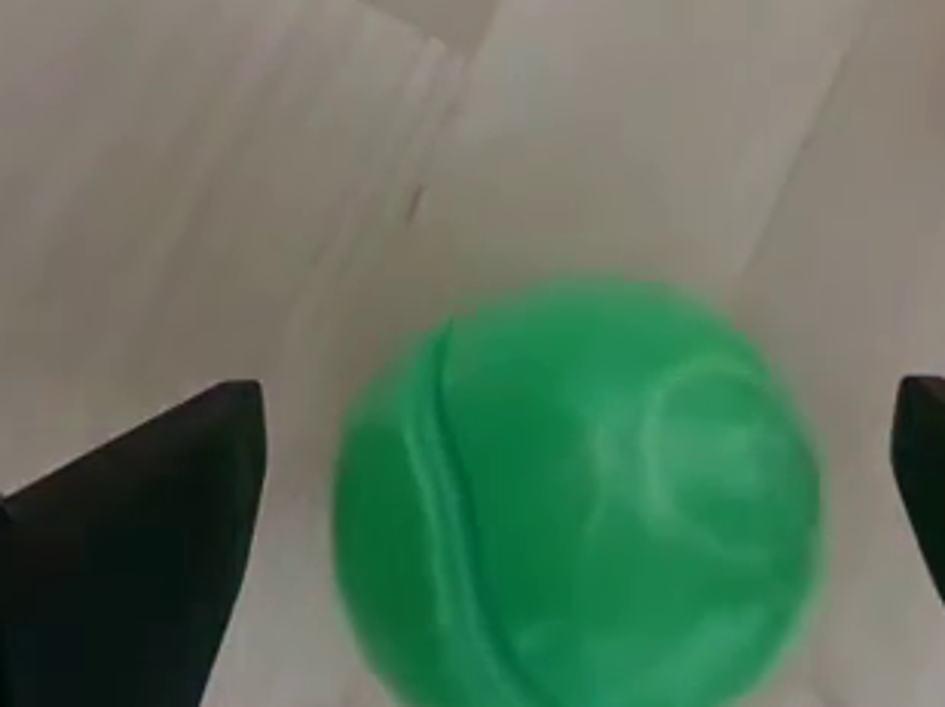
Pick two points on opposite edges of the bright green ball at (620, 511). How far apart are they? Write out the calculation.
Physical size ≈ 4.8 cm
Opposite edges: (347, 614), (808, 441)
Size in the image = √((808 - 347)² + (614 - 441)²) = 492 px
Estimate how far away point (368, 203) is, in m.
0.12
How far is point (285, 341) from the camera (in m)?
0.12
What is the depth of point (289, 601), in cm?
12.0
